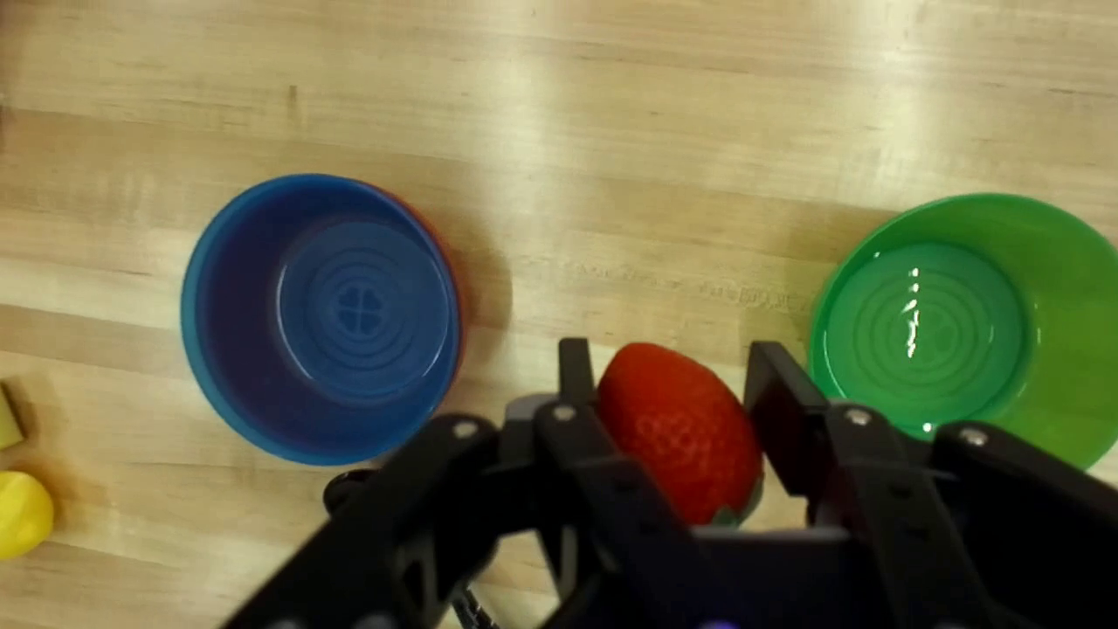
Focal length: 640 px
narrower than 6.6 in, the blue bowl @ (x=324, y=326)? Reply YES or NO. YES
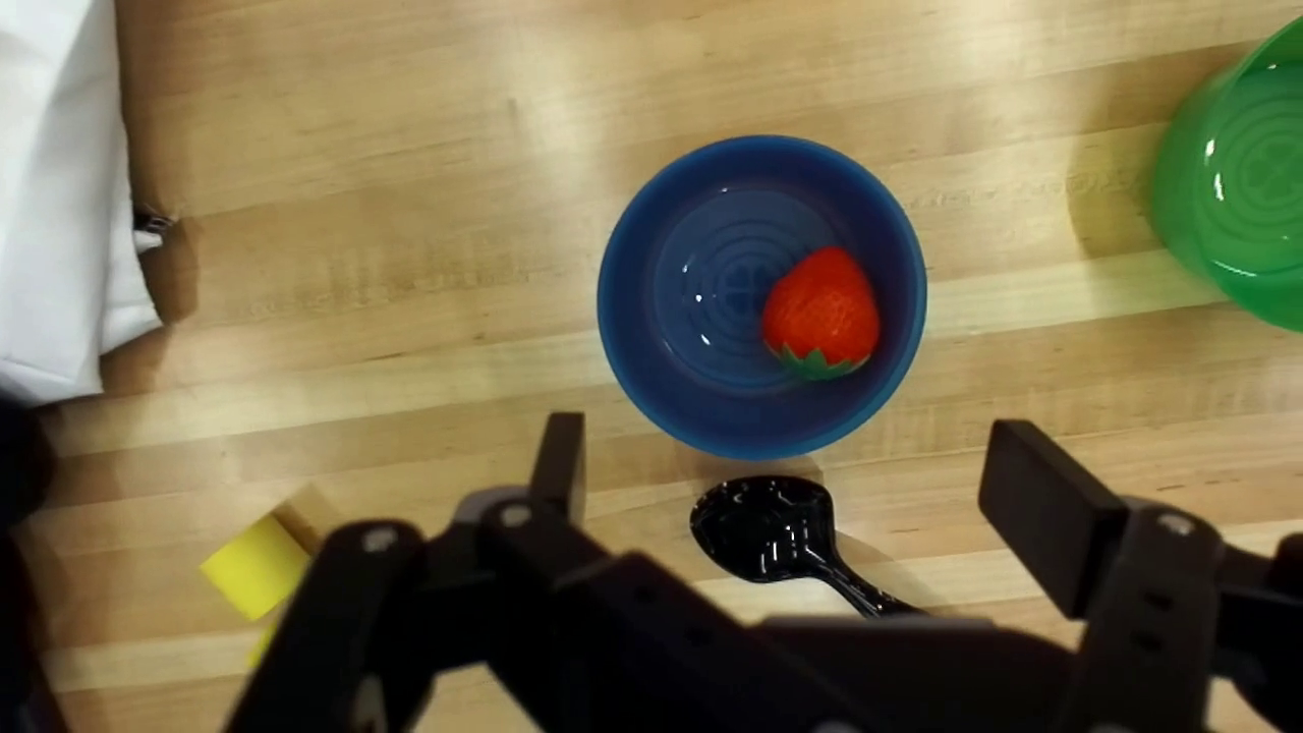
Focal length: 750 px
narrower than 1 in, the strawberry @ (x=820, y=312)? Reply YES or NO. NO
